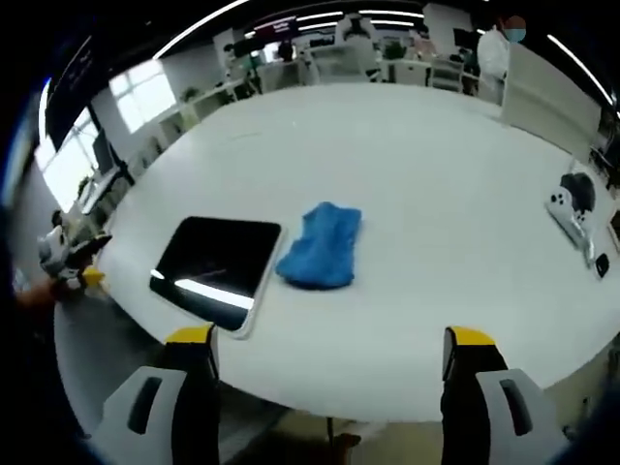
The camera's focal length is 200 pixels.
lens-to-white worktop at <435, 194> distance - 279mm
farther object (the blue cloth at <321, 245> | the point at <320, 123>) - The point at <320, 123>
depth order the point at <219, 165> vs the point at <262, 327> - farther - The point at <219, 165>
depth to the point at <356, 320> - 194mm
measured depth of the point at <321, 191> - 317mm
the blue cloth at <321, 245> ↔ the white worktop at <435, 194> distance - 201mm
